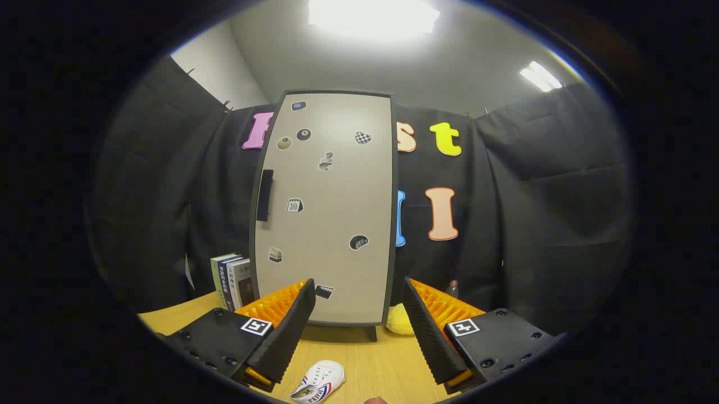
What distance separates the shoe cabinet at (328, 207) from the point at (294, 187) in cm? Number only.
Answer:
9.8
Which is nearest the camera out of the shoe cabinet at (328, 207) and the point at (231, 112)?
Answer:
shoe cabinet at (328, 207)
What's the z-distance of the point at (430, 161) from the camera in cm? Number only.
Answer:
89.6
Now find how far the point at (231, 112) is from the point at (520, 192). (Unit: cm) Number only.
Answer:
178.6
Compare the depth of the point at (520, 192) and the point at (294, 187); which is closer to the camera?
Answer:
point at (294, 187)
Which sits further from the lens, the point at (456, 146) or the point at (268, 179)?
Answer:
point at (456, 146)
At what distance from the camera does the point at (338, 224) appear in cm? Number only.
Answer:
39.9
What is the Euclidean distance between the point at (338, 224) and the point at (430, 161) in cm? Number only.
Answer:
72.0
